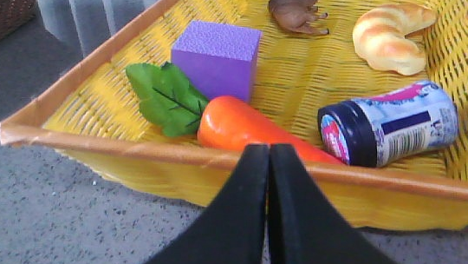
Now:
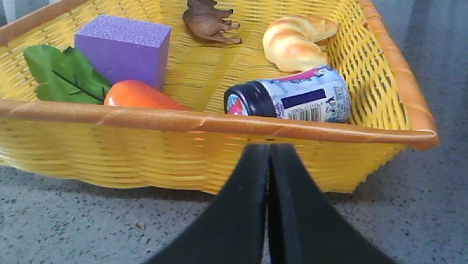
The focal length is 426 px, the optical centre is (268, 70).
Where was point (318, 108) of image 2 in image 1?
[422, 133]
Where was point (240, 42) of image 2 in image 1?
[327, 32]
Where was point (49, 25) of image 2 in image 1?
[146, 33]
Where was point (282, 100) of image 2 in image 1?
[383, 125]
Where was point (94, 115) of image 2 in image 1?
[199, 160]
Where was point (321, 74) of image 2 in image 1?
[425, 93]
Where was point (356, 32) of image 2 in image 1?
[460, 27]
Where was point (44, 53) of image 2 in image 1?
[145, 71]
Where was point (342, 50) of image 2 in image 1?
[443, 46]
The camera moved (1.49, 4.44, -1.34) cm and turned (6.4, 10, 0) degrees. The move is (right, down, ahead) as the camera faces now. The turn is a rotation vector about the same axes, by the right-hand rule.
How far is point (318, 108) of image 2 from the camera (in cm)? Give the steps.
In image 1: (422, 133)
Lens distortion: small
Corrected for the turn = (422, 133) rotated by (-6.4, -10, 0) degrees = (345, 179)
Shift in y = 179 - 108 = 71 px
Pixels from centre = 179 - 70 = 109 px
Depth = (focal length * move down - pixels from centre * move ahead) / shift = (426 * 4.44 - 109 * (-1.34)) / 71 = (1891.44 - (-146.06)) / 71 = 2037.5 / 71 = 28.7 cm
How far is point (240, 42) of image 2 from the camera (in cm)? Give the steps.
In image 1: (327, 32)
Lens distortion: small
Corrected for the turn = (327, 32) rotated by (-6.4, -10, 0) degrees = (252, 80)
Shift in y = 80 - 42 = 38 px
Pixels from centre = 80 - 70 = 10 px
Depth = (focal length * move down - pixels from centre * move ahead) / shift = (426 * 4.44 - 10 * (-1.34)) / 38 = (1891.44 - (-13.4)) / 38 = 1904.84 / 38 = 50.1 cm
